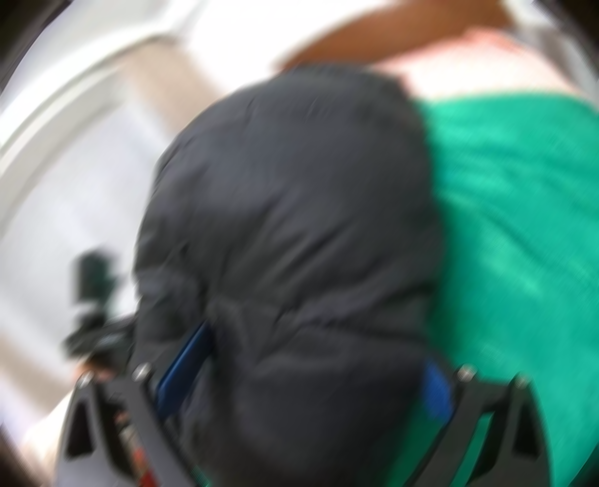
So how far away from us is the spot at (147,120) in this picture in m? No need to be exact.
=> 1.7m
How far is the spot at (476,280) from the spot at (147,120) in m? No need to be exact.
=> 2.7m
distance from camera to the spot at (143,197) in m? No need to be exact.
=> 2.1m
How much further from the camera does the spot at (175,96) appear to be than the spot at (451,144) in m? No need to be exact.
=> 1.3m
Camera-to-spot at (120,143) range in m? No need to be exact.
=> 1.8m
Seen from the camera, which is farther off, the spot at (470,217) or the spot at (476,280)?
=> the spot at (470,217)
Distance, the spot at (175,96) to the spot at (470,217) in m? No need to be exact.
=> 2.4m
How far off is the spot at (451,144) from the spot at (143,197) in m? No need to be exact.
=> 2.7m
